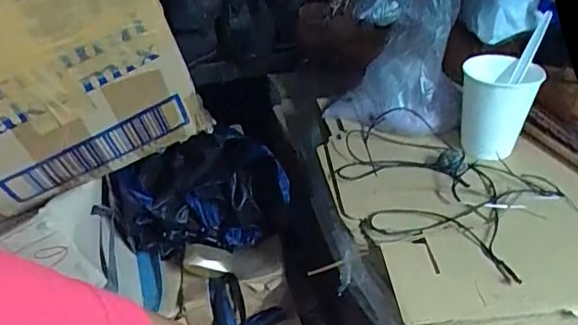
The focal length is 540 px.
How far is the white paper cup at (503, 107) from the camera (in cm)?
52.6
